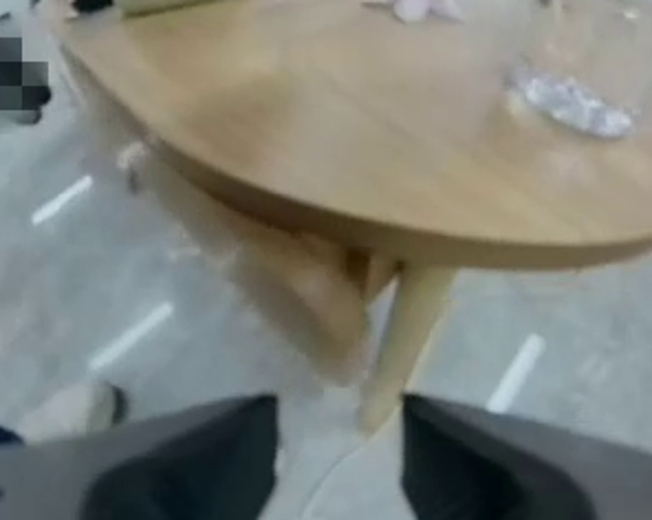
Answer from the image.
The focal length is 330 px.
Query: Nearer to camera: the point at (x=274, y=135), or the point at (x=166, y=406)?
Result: The point at (x=274, y=135), I think.
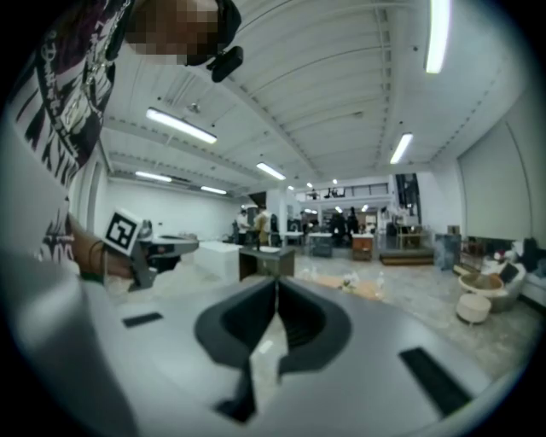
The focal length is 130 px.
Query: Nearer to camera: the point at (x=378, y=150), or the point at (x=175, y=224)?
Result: The point at (x=378, y=150), I think.
